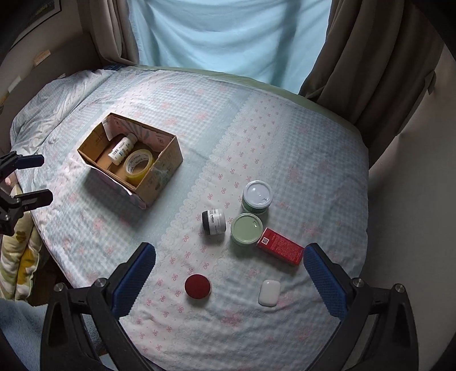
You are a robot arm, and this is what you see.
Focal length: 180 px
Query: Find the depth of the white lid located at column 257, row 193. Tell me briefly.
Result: Somewhere near 0.384 m.
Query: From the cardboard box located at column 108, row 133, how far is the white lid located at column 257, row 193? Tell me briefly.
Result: 0.524 m
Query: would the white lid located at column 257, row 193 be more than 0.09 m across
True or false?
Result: false
